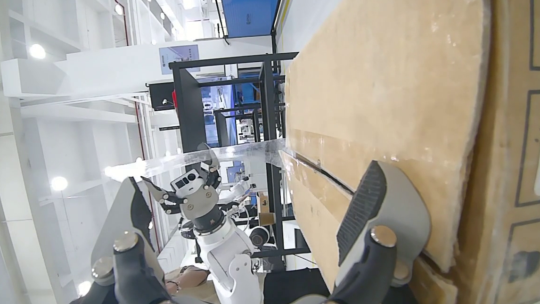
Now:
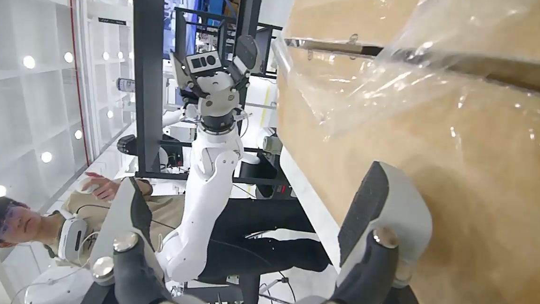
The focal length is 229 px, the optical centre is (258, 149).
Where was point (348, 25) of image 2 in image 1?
[300, 141]
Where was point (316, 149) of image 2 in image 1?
[310, 232]
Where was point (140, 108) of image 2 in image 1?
hidden
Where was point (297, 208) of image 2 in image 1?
hidden
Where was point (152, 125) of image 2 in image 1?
hidden
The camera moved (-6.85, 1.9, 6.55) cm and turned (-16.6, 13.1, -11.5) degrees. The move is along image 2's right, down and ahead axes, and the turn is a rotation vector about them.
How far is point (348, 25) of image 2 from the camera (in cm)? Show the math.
Same point in image 1: (300, 141)
Lens distortion: small
With the camera's turn undone = (300, 141) rotated by (16.6, -13.1, 11.5) degrees = (256, 77)
Shift in x = 256 − 348 = -92 px
Pixels from centre = 256 − 258 = -2 px
Depth = (focal length × move right − pixels from centre × move ahead) / shift = (229 × (-6.85) − (-2) × 6.55) / (-92) = (-1568.65 − (-13.1)) / (-92) = -1555.55 / (-92) = 16.9 cm
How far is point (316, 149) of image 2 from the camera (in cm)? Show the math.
Same point in image 1: (310, 232)
Lens distortion: small
With the camera's turn undone = (310, 232) rotated by (16.6, -13.1, 11.5) degrees = (246, 164)
Shift in x = 246 − 316 = -70 px
Pixels from centre = 246 − 258 = -12 px
Depth = (focal length × move right − pixels from centre × move ahead) / shift = (229 × (-6.85) − (-12) × 6.55) / (-70) = (-1568.65 − (-78.6)) / (-70) = -1490.05 / (-70) = 21.3 cm
